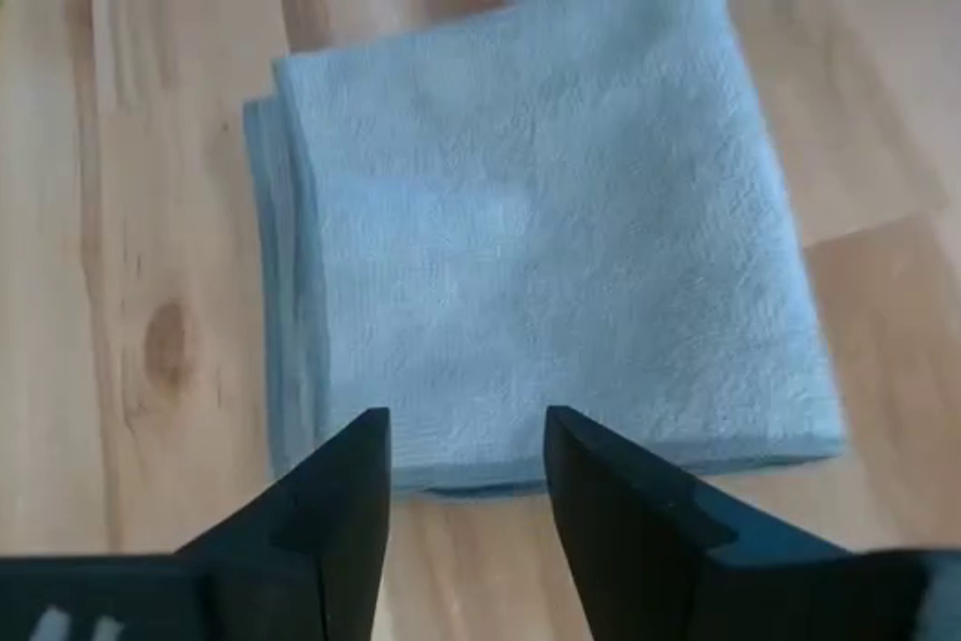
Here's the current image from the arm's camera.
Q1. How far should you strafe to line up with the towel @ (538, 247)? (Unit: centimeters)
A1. right: 2.7 cm

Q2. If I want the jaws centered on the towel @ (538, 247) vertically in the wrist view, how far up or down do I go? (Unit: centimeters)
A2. up: 1.5 cm

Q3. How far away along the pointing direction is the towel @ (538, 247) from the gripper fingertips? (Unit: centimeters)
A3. around 8.5 cm

